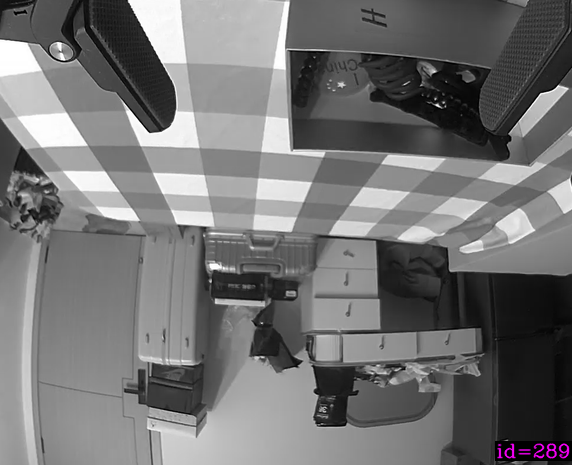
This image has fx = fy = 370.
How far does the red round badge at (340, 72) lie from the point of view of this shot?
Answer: 0.22 metres from the camera.
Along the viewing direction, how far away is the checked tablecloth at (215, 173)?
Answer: Somewhere near 0.41 metres.
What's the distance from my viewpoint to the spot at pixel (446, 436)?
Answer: It's roughly 1.98 metres from the lens.
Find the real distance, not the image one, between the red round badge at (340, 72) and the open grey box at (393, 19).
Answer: I'd say 0.07 metres.
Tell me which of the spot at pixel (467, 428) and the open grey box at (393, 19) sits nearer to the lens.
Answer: The open grey box at (393, 19) is nearer the lens.
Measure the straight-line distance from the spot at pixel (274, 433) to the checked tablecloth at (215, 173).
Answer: It comes to 1.95 metres.
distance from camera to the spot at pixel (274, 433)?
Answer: 1.92 metres, roughly.
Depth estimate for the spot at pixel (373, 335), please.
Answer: It's 1.67 metres away.
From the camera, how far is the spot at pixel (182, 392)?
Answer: The camera is 1.59 metres from the spot at pixel (182, 392).
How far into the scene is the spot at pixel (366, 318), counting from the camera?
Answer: That's 1.71 metres.
